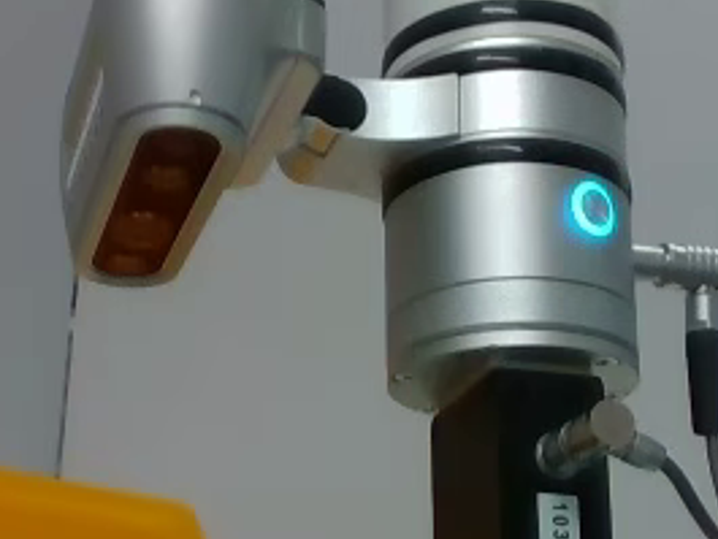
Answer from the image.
camera to the spot at column 77, row 529 distance pls
I need it in centimeters. Number only. 57.0
what is distance of the spot at column 209, row 250 to the camera
I need it in centimeters. Number only. 93.7
Has the spot at column 228, row 345 got more than 40 centimeters of space between it and the camera? (yes/no) Yes
